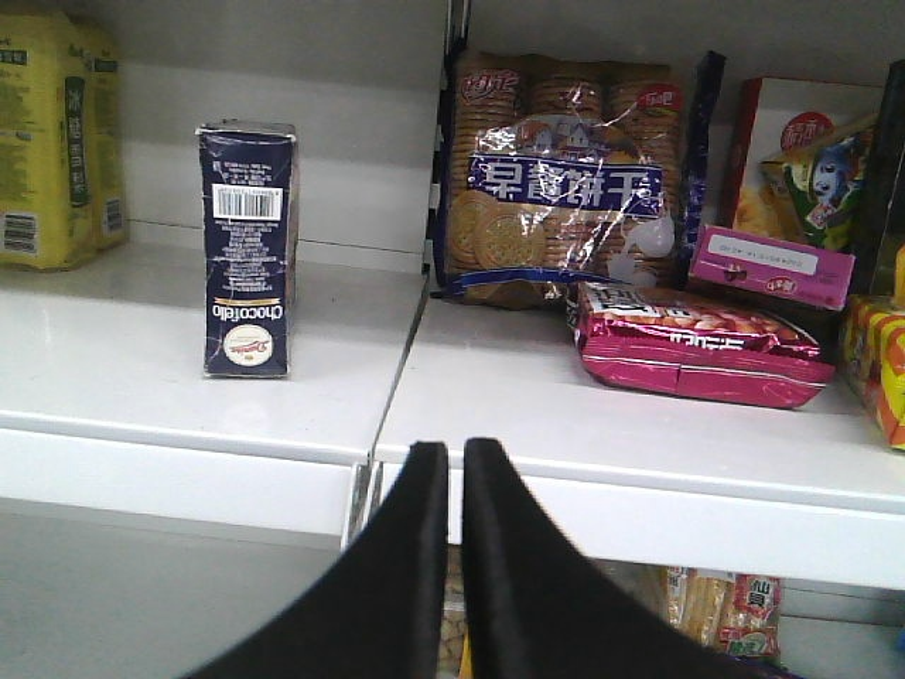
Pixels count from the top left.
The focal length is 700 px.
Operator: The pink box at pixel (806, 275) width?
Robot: 0.031 m.
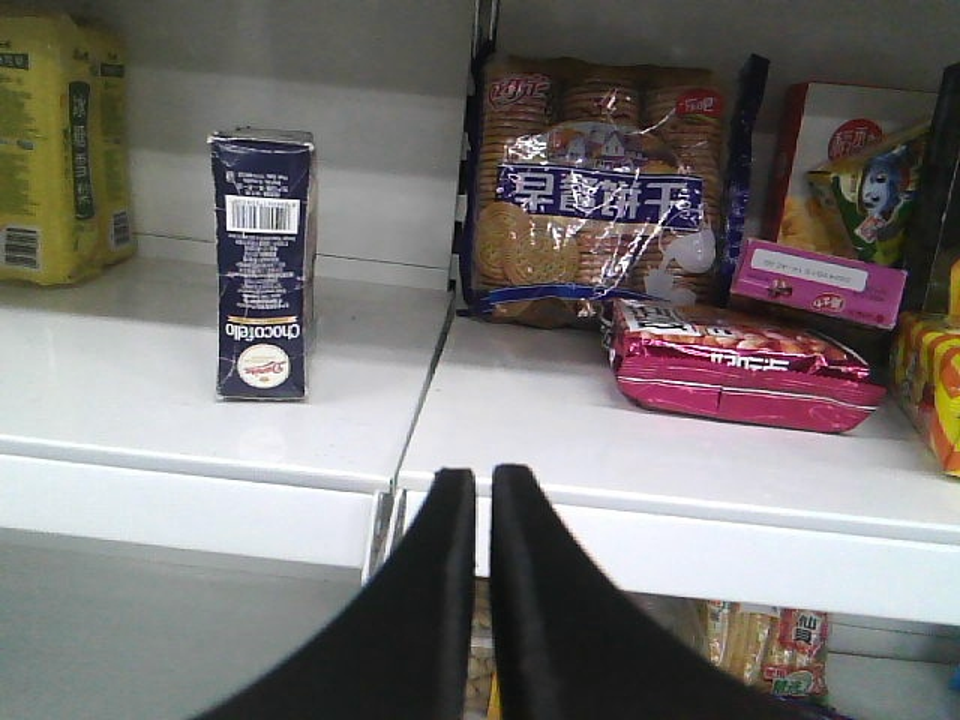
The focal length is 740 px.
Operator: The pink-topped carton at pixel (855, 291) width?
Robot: 0.031 m.
